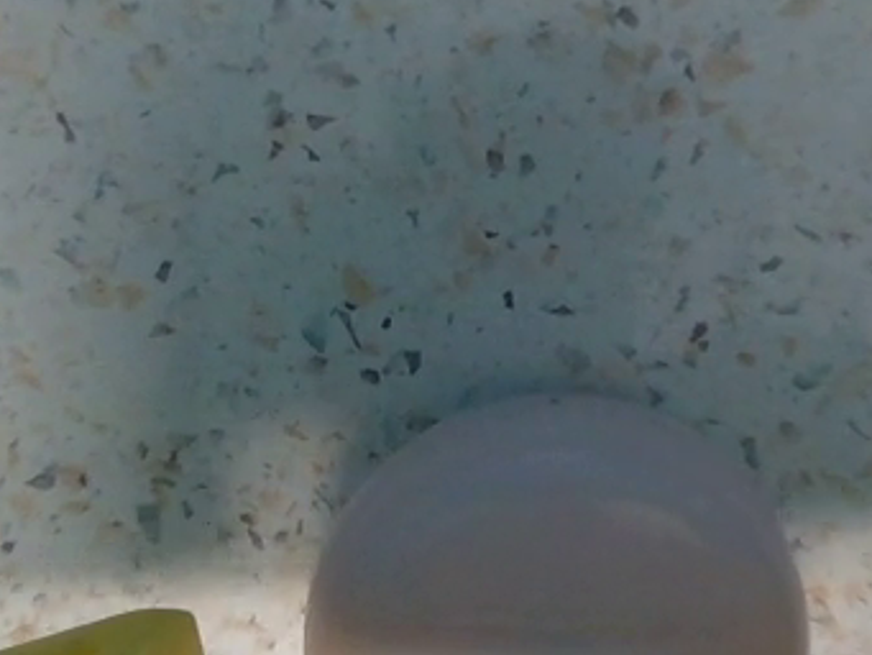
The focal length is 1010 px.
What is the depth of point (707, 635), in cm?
9.2
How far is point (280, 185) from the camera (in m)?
0.10
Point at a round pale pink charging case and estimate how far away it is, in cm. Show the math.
Position in the image: (556, 620)
Opposite edges: (305, 642), (806, 642)
Span in pixels = 806 - 305 = 501 px
True span ≈ 4.8 cm
Depth = focal length × true span / span in pixels = 1010 × 4.8 / 501 = 9.7 cm
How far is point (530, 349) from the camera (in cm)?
10.7
